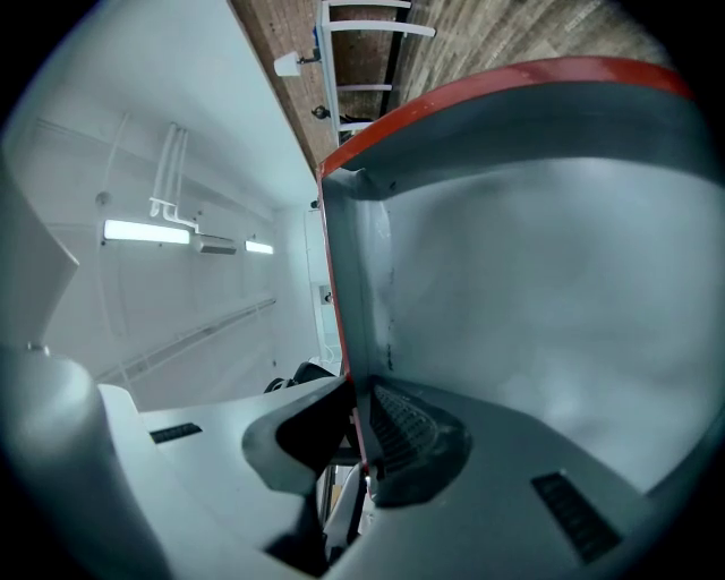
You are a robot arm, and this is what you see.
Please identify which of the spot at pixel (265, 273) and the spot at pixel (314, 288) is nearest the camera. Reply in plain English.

The spot at pixel (265, 273) is the nearer one.

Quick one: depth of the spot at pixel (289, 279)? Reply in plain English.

5.17 meters.

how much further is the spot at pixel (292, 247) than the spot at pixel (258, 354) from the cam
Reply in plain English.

Close to 0.92 meters.

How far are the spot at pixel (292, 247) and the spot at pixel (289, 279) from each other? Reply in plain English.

Just about 1.01 meters.

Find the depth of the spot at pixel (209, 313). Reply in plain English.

Close to 2.59 meters.

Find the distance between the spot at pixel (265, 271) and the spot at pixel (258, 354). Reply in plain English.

Approximately 2.42 meters.

